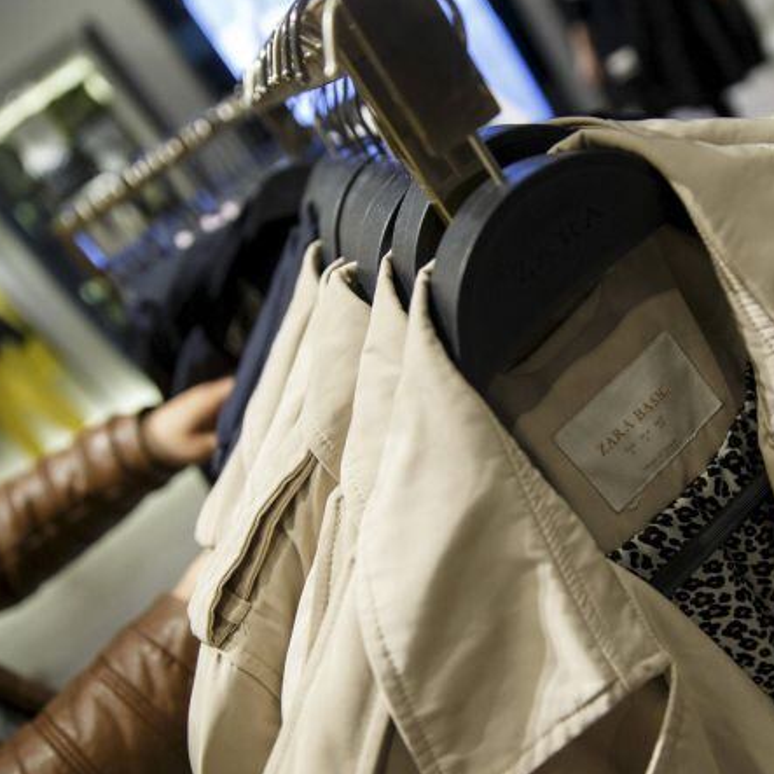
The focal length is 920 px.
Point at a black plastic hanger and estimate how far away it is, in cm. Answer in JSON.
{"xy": [539, 250], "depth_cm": 43.3}
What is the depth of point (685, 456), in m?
0.514
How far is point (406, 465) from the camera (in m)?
0.435
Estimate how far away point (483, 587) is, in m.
0.439
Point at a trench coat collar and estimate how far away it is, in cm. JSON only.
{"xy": [556, 600], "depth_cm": 43.2}
